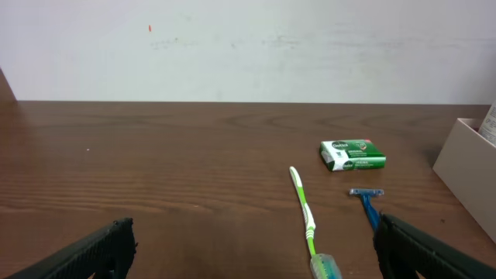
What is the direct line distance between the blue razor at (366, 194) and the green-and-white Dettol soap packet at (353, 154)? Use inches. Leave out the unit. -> 2.7
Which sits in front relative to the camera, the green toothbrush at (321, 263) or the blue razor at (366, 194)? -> green toothbrush
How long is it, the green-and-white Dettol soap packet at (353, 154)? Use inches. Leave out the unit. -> 3.6
